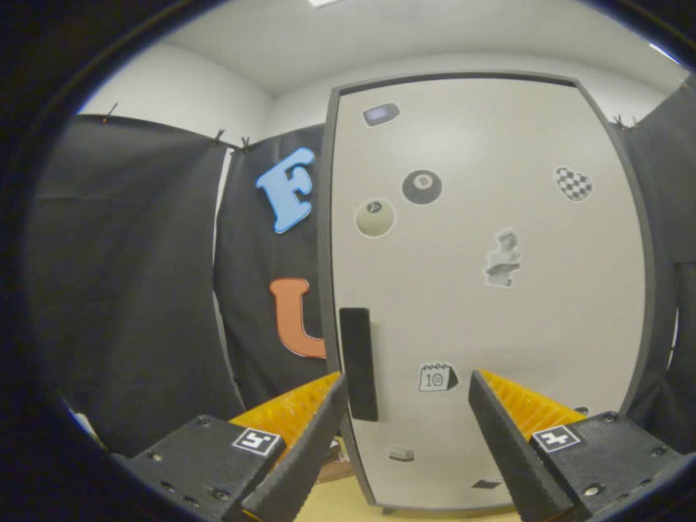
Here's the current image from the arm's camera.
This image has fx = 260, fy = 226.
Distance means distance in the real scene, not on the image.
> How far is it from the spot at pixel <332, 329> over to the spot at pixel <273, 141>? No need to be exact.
Just about 115 centimeters.
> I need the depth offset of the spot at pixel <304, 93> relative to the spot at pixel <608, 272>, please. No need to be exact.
It's 134 centimeters deeper.
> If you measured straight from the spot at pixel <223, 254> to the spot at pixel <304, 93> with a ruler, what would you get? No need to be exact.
Just about 144 centimeters.
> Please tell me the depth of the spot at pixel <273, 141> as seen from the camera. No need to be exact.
Roughly 109 centimeters.
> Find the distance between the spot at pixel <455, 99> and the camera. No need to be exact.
The camera is 26 centimeters from the spot at pixel <455, 99>.
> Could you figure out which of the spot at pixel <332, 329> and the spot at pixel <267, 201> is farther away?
The spot at pixel <267, 201>.
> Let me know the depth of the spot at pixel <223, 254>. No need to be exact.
101 centimeters from the camera.
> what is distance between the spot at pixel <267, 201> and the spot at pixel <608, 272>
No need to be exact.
Close to 107 centimeters.
